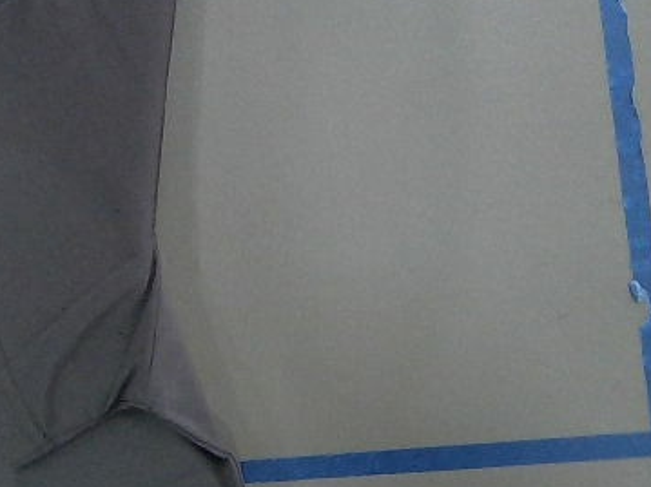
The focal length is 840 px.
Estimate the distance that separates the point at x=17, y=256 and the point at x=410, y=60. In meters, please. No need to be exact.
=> Approximately 0.19 m.
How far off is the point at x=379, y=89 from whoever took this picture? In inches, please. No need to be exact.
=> Somewhere near 14 in.
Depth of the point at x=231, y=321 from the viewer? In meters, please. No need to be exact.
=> Somewhere near 0.35 m.
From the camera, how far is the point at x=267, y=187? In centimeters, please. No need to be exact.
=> Around 35 cm.
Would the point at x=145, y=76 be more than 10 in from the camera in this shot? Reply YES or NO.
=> YES
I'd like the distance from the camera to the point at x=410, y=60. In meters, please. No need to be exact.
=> Depth: 0.35 m.
